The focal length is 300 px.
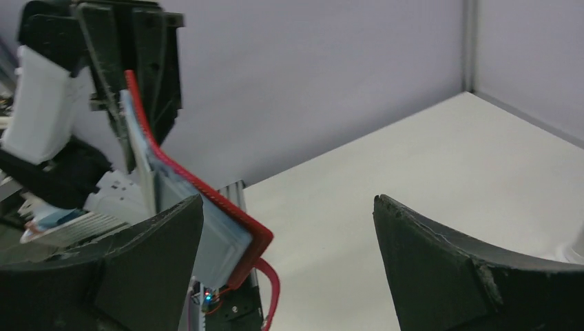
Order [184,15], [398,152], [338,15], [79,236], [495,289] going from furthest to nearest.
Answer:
[79,236] > [398,152] > [338,15] > [184,15] > [495,289]

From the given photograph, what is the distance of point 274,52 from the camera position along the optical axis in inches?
27.91

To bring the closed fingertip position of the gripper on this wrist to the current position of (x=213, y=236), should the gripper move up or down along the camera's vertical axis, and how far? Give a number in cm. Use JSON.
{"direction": "down", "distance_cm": 2.5}

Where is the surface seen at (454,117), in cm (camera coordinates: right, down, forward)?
(42.9, -12.8, 77.6)

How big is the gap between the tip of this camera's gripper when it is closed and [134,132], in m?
0.118

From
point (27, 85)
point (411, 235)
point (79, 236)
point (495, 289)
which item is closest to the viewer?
point (495, 289)

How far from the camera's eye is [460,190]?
605mm

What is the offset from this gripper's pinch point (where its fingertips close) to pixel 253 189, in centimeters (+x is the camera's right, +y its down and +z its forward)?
(-10.4, 4.7, 69.2)

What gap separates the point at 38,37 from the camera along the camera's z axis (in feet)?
0.987

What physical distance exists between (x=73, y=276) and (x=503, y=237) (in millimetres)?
613

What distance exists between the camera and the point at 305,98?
791 millimetres

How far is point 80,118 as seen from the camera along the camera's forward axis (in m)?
0.702

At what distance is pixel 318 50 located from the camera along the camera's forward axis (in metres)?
0.727

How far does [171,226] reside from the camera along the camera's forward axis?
0.109 m

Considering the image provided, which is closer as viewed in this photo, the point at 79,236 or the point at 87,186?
the point at 87,186

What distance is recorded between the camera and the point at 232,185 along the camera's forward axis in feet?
2.901

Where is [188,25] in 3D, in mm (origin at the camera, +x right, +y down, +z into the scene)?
(-221, -306, 641)

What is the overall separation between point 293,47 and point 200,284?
1.910ft

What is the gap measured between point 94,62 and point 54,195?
0.291 m

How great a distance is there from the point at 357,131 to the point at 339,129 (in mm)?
57

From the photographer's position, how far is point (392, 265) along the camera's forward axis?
121 mm

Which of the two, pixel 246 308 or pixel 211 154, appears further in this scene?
pixel 211 154

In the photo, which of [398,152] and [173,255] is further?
[398,152]

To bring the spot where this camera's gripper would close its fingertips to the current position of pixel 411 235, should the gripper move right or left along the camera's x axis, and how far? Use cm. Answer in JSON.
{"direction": "right", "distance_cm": 4.3}

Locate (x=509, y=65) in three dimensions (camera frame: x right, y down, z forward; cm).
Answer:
(52.2, -24.0, 70.3)

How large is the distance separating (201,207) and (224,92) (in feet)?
2.096

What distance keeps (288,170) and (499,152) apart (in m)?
0.509
